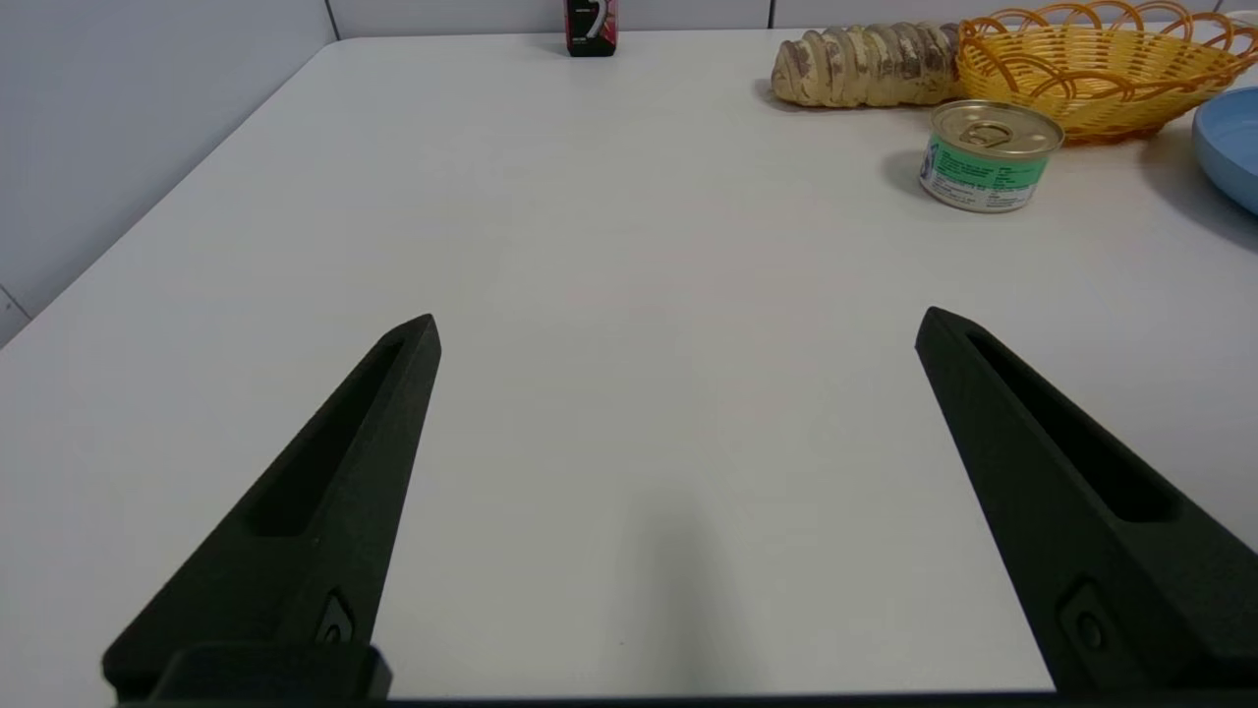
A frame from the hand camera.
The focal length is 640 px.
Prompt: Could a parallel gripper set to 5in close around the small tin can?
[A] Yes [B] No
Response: [A]

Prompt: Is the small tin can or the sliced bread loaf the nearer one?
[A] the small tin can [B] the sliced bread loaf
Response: [A]

